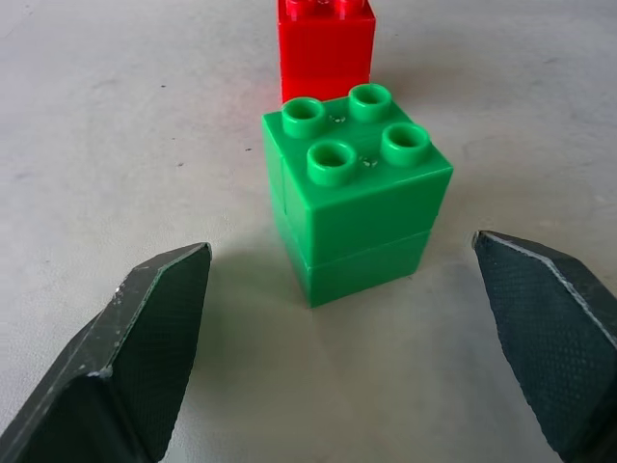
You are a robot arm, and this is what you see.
<question>I need to know: is the surface at (513,388) over 60 mm from the camera?</question>
<answer>yes</answer>
<question>I need to know: is the surface at (279,416) over 180 mm from the camera?</question>
<answer>no</answer>
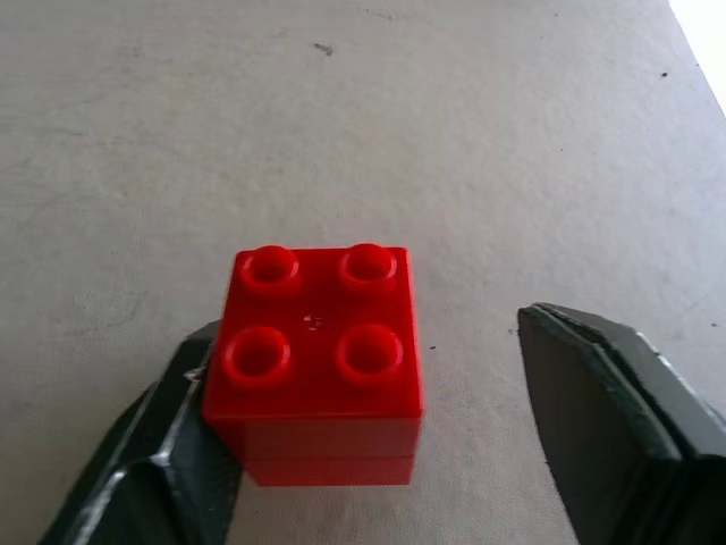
<question>I need to know: is the surface at (428,227) over 320 mm from the camera?</question>
<answer>no</answer>
<question>I need to know: is the surface at (352,391) over 40 mm from the camera?</question>
<answer>yes</answer>
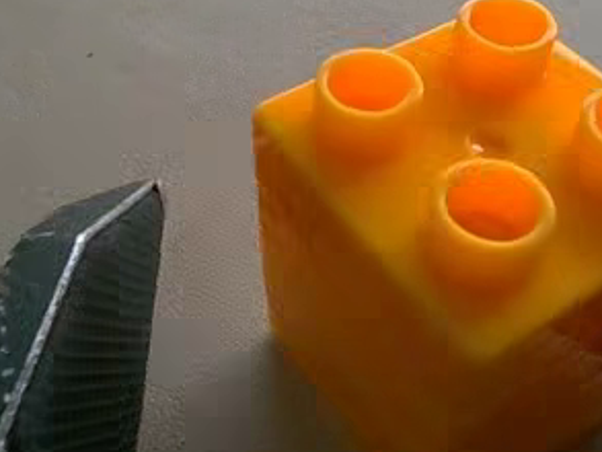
<question>I need to know: is the surface at (64,395) over 90 mm from the camera?</question>
<answer>no</answer>
<question>I need to know: is the surface at (379,5) over 74 mm from the camera?</question>
<answer>yes</answer>
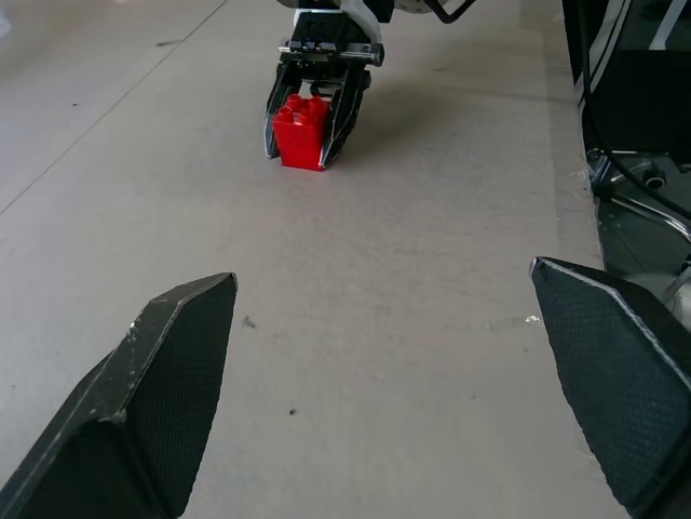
<question>I need to know: is the surface at (260,307) over 300 mm from the camera?</question>
<answer>no</answer>
<question>I need to know: is the surface at (207,164) over 240 mm from the camera?</question>
<answer>yes</answer>
